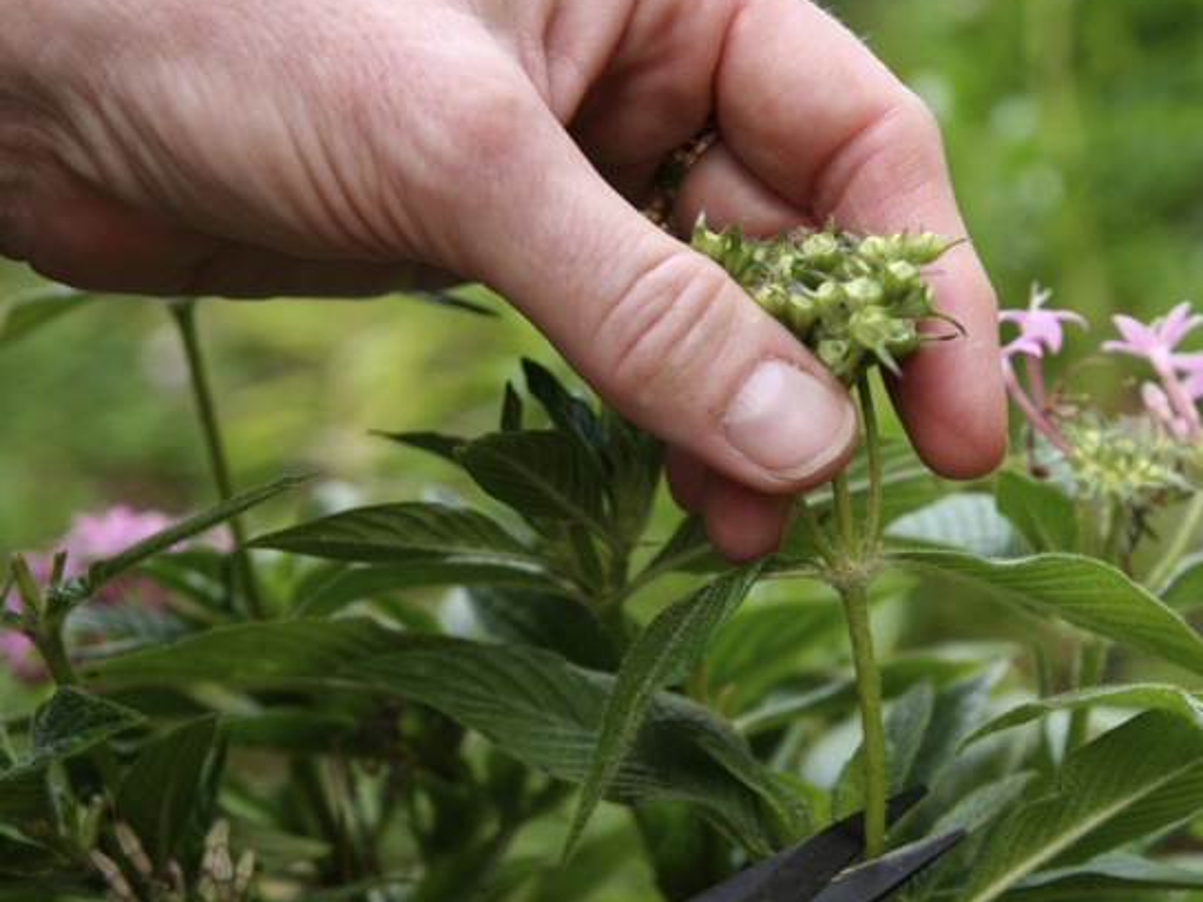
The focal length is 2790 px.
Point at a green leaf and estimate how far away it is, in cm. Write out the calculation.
Pixel: (480, 699)
Edge pixels: (96, 666), (786, 799)
Apparent size = √((786 − 96)² + (799 − 666)²) = 703 px
True size ≈ 10.4 cm
Distance from the camera = focal length × true size ÷ apparent size = 2790 × 10.4 ÷ 703 = 41.3 cm
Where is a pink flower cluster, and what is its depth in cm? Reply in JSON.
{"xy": [1170, 370], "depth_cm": 43.5}
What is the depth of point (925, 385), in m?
0.401
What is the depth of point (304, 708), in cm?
47.4
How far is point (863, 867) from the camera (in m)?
0.379
